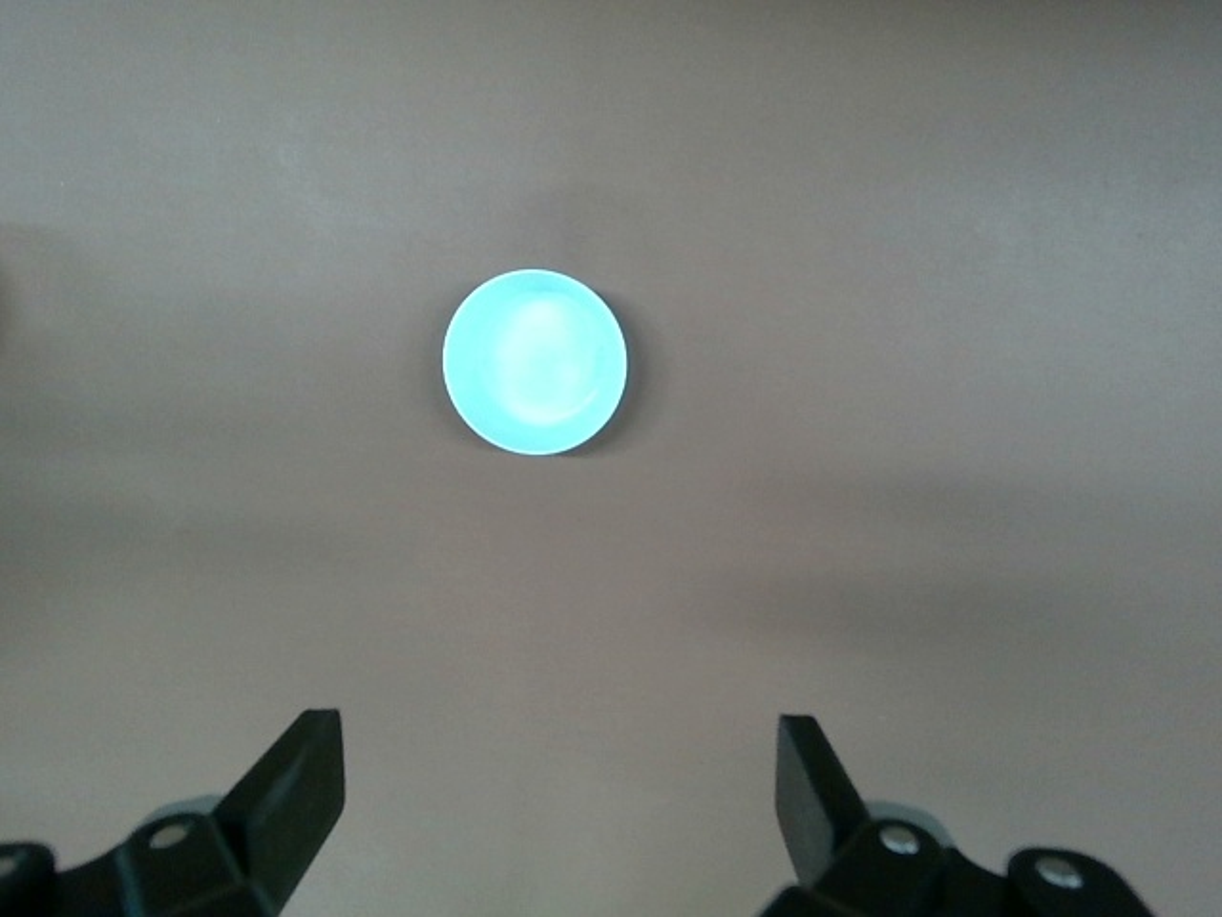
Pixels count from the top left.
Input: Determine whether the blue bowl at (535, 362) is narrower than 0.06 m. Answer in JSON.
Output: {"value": false}
